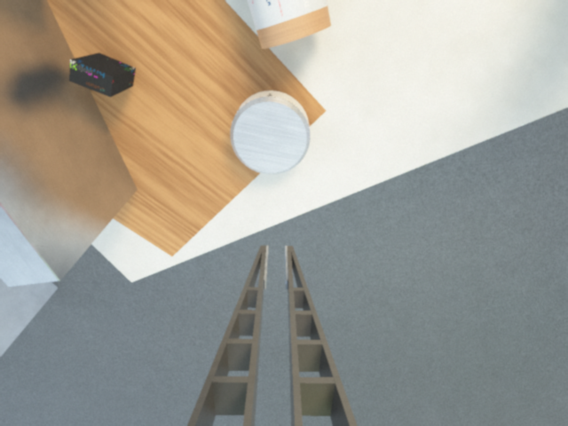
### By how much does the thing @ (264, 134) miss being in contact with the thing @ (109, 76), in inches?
approx. 4.4 in

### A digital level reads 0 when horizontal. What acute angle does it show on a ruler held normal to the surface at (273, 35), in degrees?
approx. 57°

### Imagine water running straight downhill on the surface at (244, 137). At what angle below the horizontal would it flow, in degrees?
approx. 0°

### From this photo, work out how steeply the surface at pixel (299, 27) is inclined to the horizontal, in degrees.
approx. 8°

